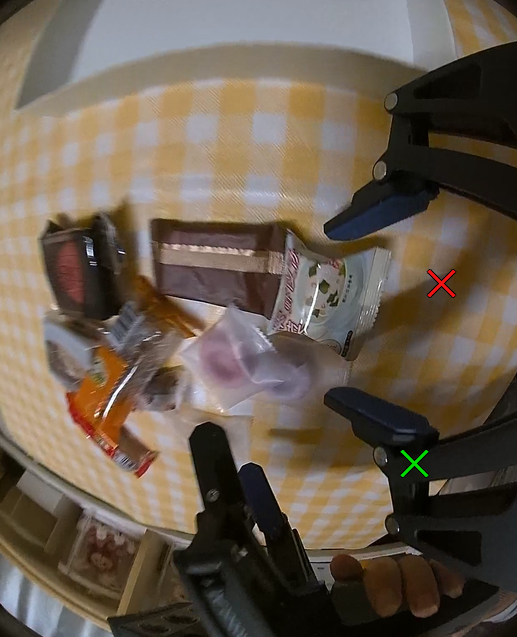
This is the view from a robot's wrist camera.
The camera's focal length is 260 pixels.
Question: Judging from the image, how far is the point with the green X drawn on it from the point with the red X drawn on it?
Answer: Roughly 12.6 cm.

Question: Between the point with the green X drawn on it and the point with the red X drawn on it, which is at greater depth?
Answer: The point with the red X drawn on it.

